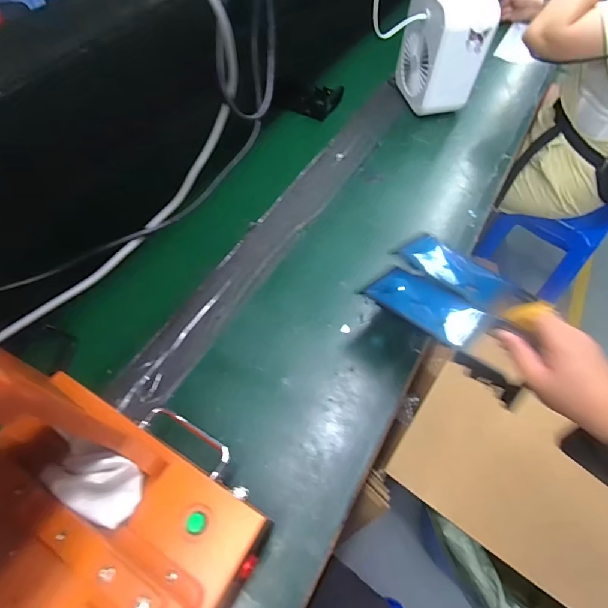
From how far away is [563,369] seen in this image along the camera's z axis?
369mm

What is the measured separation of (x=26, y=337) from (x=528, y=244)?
1.622 m

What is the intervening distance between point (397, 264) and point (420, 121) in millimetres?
495

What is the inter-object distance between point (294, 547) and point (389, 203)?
0.554 m

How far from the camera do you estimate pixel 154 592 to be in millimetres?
274

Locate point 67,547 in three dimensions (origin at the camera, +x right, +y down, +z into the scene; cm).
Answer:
(-18.2, 18.7, 29.8)

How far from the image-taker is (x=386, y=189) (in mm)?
707

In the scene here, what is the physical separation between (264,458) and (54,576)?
22.9 centimetres

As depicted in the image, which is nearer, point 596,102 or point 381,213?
point 381,213

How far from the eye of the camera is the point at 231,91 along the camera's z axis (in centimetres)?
34.7

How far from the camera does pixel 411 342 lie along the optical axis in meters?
0.540

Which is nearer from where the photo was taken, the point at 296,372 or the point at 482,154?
the point at 296,372

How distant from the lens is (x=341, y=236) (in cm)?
64.3

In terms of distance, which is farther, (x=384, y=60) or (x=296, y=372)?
(x=384, y=60)

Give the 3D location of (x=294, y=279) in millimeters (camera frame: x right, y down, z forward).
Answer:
(-15, -39, 592)

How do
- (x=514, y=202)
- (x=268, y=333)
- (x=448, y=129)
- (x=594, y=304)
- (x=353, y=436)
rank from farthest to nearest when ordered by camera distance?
(x=594, y=304) > (x=514, y=202) > (x=448, y=129) > (x=268, y=333) > (x=353, y=436)

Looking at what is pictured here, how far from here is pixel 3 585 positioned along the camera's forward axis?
285 mm

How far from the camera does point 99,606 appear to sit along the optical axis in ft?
0.895

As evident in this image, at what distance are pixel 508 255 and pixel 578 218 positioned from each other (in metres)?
0.530

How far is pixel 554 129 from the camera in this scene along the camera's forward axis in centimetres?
98.1

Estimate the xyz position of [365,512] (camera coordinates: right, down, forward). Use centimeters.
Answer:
(9.8, 33.2, 60.7)

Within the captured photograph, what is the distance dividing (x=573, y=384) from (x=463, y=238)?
342mm

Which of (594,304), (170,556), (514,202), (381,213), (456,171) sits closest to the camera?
(170,556)
